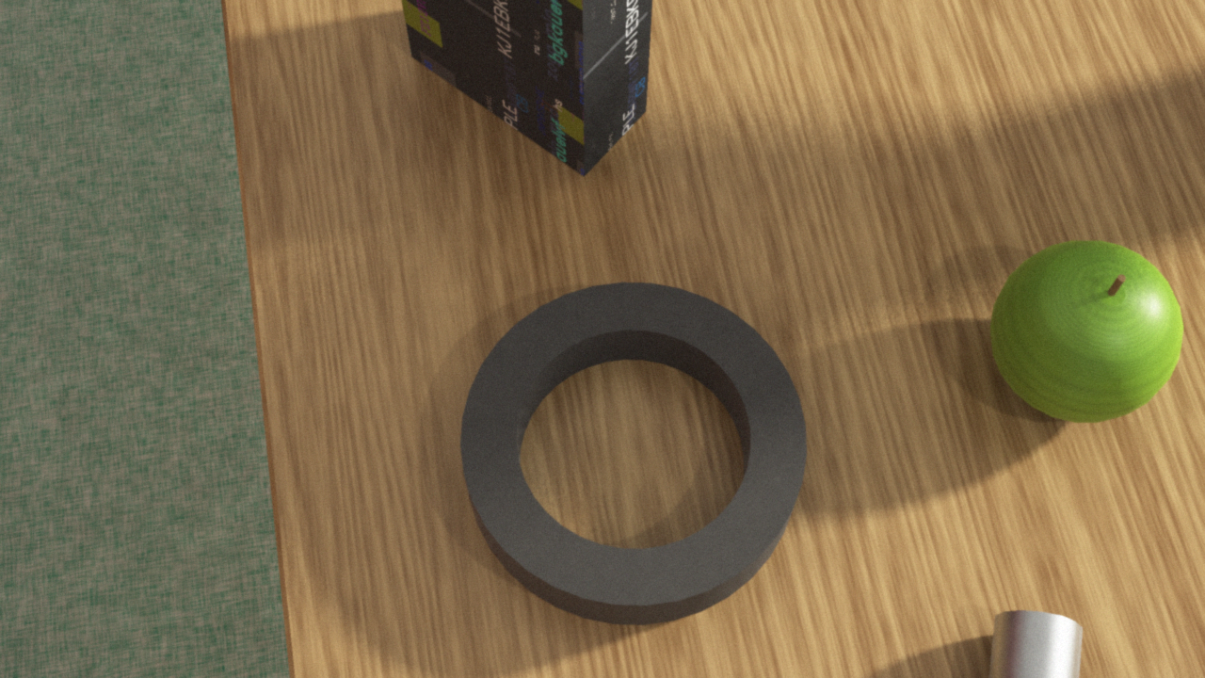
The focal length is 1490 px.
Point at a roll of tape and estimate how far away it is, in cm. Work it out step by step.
Position in the image: (675, 344)
Opposite edges: (461, 453), (806, 453)
Size in pixels = 806 - 461 = 345 px
True size: about 11.1 cm
Distance from the camera = focal length * true size / size in pixels = 1490 * 11.1 / 345 = 47.9 cm
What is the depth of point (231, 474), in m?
1.24
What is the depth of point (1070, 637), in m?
0.46
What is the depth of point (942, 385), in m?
0.52
